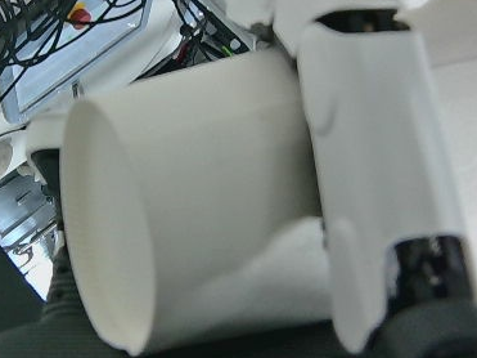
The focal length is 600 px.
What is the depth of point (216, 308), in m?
0.090
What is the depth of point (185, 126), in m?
0.090
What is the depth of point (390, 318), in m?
0.071
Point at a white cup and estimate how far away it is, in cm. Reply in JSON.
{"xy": [184, 200], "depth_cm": 8.7}
